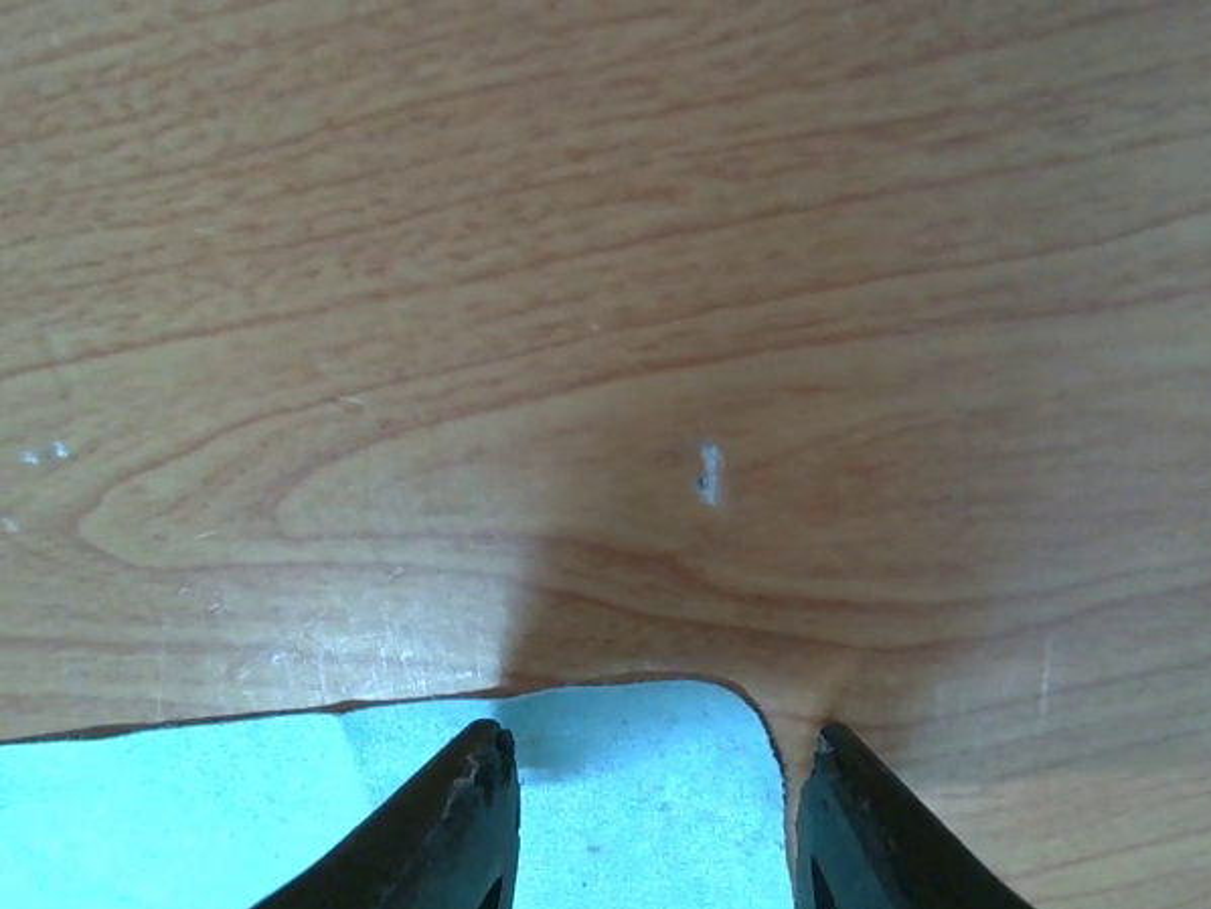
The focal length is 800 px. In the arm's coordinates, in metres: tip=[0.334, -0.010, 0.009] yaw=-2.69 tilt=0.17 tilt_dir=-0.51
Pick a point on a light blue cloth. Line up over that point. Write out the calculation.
Light blue cloth: at (142, 839)
Going straight down, the gripper lands at: (661, 743)
Gap right in the image ≈ -0.075 m
Gap up in the image ≈ -0.022 m
Image right, in the arm's axes = (cos(yaw), sin(yaw)) = (cos(-2.69), sin(-2.69)) = (-0.900, -0.436)
Image up, in the arm's axes = (-sin(yaw), cos(yaw)) = (0.436, -0.900)
Move = gap right × image right + gap up × image up = -0.075 × (-0.900, -0.436) + (-0.022) × (0.436, -0.900) = (0.058, 0.052) m
Target = tip + move = (0.334, -0.010) + (0.058, 0.052) = (0.392, 0.042) m
Length of the move = √(0.058² + 0.052²) = 0.078 m
Already lined up (within 0.02 m)? 0.078 ≥ 0.02, so no
